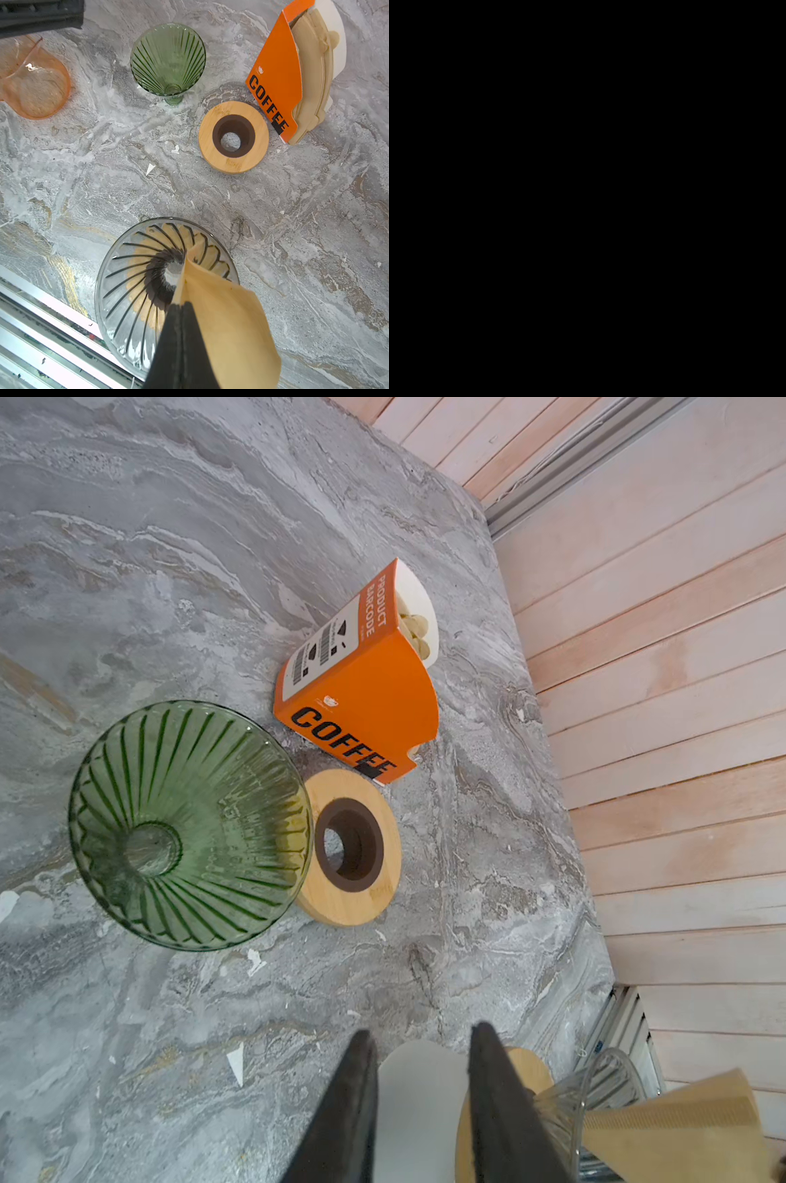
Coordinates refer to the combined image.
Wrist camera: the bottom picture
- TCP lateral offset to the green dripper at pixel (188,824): Left: 128 millimeters
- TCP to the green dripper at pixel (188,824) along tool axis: 159 millimeters
